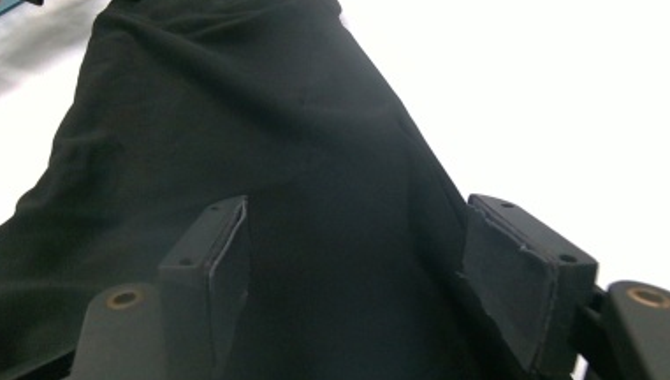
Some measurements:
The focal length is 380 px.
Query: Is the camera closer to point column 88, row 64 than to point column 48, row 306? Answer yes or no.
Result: No.
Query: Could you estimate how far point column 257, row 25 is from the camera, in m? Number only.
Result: 0.255
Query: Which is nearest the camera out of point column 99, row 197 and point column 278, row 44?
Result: point column 99, row 197
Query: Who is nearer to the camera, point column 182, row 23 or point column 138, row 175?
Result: point column 138, row 175
